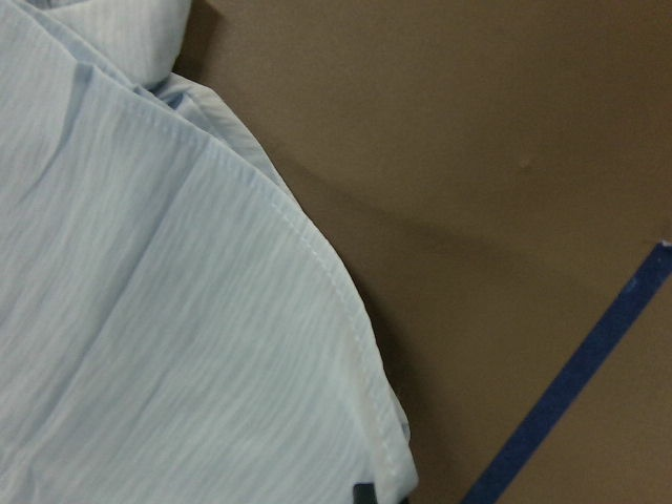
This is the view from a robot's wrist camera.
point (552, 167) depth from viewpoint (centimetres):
17.8
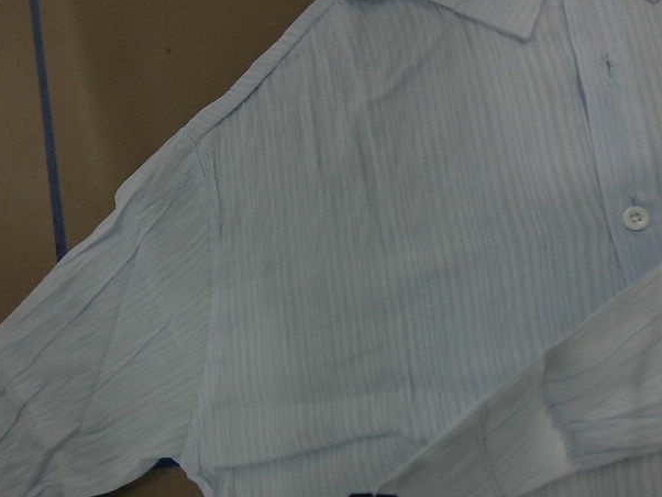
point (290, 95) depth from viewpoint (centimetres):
33.5
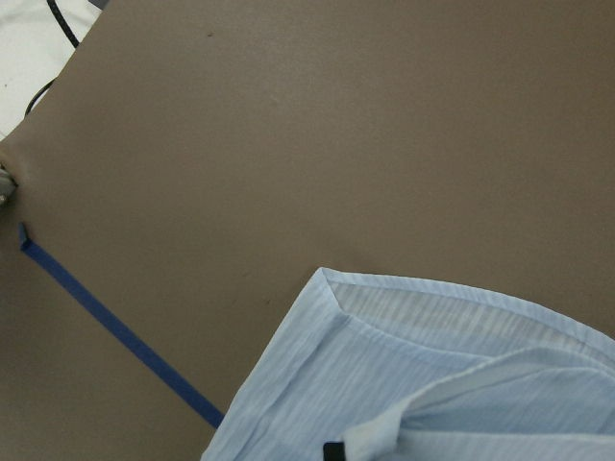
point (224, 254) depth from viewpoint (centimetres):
27.4
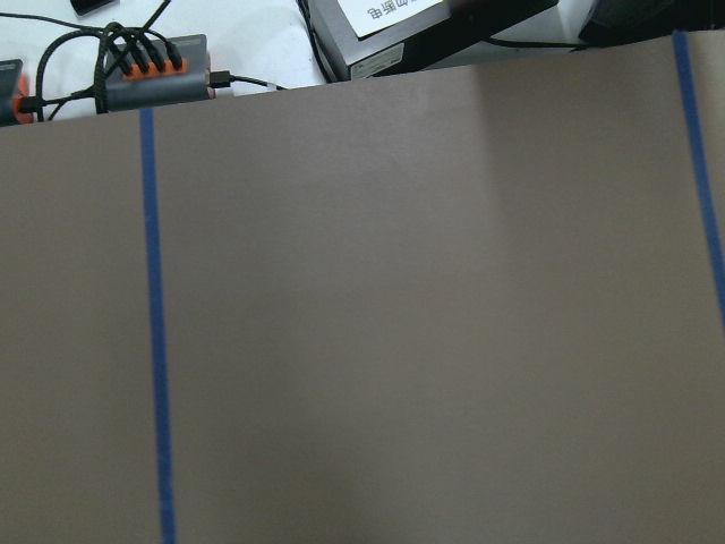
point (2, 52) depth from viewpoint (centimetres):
50.1
